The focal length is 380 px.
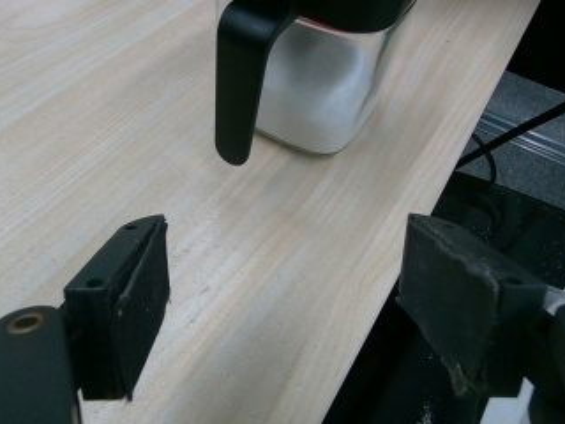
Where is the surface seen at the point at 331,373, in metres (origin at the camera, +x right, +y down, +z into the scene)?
(0.017, 0.057, 0.136)

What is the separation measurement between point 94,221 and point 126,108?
0.225ft

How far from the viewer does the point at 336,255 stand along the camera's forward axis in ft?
0.53

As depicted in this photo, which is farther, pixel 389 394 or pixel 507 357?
pixel 389 394

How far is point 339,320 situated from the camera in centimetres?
14.7

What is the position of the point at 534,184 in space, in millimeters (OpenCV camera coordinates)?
(611, -67, 973)

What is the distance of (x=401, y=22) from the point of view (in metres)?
0.14

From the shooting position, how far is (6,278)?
5.45 inches

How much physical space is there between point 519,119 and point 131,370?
1.22 m

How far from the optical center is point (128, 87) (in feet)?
0.66

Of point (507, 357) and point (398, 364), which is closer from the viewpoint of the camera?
point (507, 357)

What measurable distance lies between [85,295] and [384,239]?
0.13 metres

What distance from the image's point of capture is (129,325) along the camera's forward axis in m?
0.07

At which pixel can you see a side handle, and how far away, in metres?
(237, 83), 0.129 metres

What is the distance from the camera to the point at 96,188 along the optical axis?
0.541 feet

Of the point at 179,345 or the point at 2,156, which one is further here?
the point at 2,156

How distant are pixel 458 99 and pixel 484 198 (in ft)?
0.40

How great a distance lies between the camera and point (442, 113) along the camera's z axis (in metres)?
0.22
